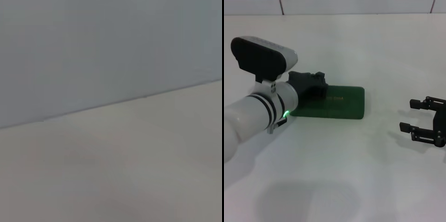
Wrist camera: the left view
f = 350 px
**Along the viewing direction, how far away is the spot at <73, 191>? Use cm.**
Depth: 26.4 centimeters.

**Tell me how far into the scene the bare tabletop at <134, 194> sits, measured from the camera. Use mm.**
About 266 millimeters from the camera.

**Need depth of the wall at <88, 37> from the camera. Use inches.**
Close to 13.3 inches.

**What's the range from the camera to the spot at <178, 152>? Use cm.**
31.3 centimeters or so.

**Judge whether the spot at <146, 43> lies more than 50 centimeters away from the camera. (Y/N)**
N

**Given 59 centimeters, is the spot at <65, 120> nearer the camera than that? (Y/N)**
Y

